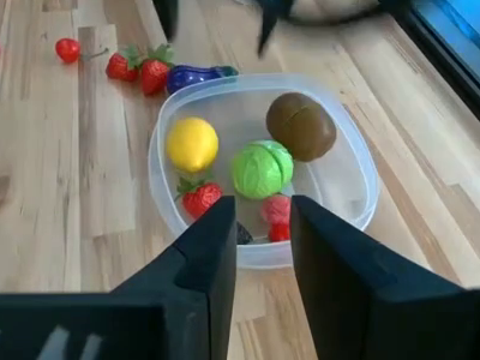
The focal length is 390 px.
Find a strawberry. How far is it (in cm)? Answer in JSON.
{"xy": [156, 66], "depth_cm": 39.5}
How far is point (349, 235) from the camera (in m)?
0.079
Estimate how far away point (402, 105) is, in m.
0.427
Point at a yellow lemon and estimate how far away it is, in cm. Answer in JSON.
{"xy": [191, 138], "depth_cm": 32.9}
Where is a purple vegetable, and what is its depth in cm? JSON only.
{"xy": [185, 76], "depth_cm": 38.9}
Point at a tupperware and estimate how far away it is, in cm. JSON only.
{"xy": [231, 101], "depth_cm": 41.1}
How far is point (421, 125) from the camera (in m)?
0.409
